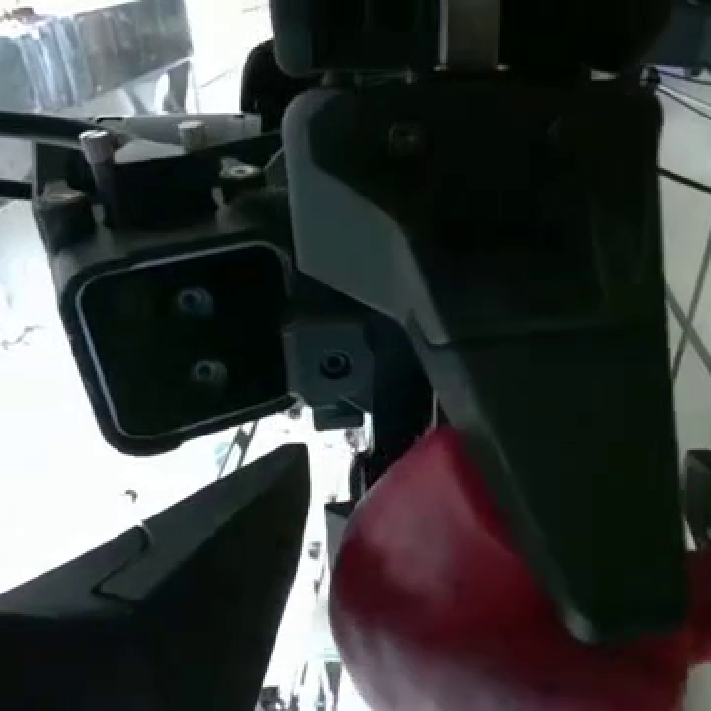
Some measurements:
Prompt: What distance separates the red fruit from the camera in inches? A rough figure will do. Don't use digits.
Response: Three inches.

